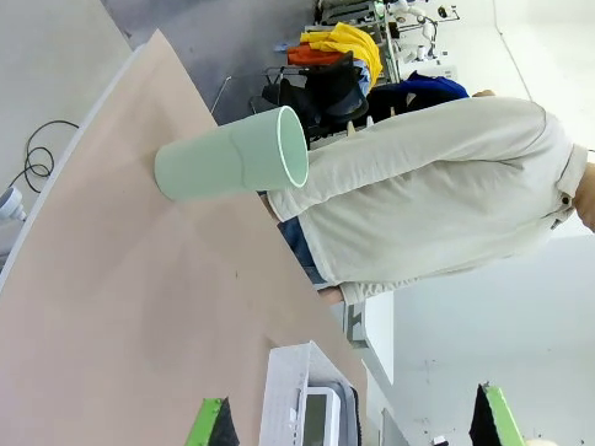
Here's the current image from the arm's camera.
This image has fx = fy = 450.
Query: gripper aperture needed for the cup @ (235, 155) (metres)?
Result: Approx. 0.074 metres.
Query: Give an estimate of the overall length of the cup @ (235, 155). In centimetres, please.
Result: Approx. 17.5 centimetres.
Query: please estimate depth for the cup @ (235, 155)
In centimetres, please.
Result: Approx. 43.6 centimetres.
